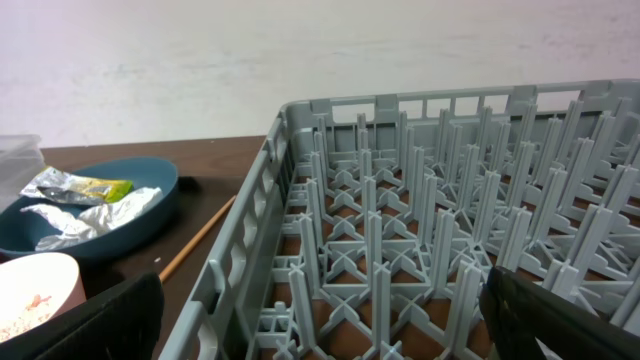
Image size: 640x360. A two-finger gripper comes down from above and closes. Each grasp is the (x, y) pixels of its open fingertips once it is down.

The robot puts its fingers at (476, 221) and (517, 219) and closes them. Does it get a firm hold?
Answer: No

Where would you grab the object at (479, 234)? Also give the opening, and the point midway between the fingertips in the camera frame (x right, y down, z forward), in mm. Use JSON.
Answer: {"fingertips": [[468, 198], [506, 202]], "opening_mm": 32, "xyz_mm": [156, 20, 296]}

